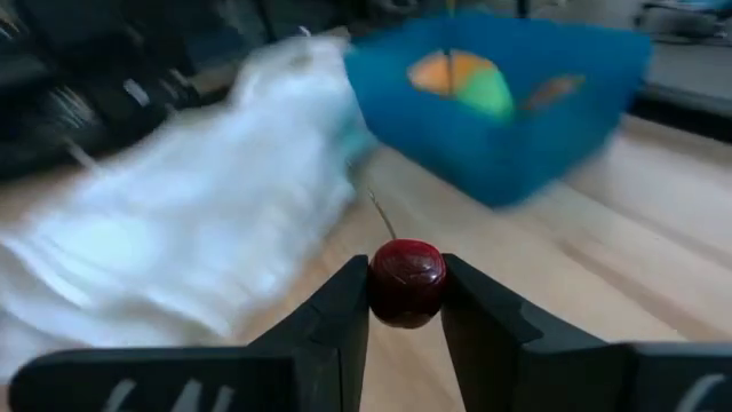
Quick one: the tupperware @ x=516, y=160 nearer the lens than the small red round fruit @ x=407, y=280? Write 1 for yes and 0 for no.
0
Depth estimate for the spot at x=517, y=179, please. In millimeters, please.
205 millimeters
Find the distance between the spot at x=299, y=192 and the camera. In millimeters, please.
230 millimeters
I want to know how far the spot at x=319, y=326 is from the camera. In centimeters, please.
6.5 centimeters
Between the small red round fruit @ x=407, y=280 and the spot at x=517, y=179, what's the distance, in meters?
0.141 meters
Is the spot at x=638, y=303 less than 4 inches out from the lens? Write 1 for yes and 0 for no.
0
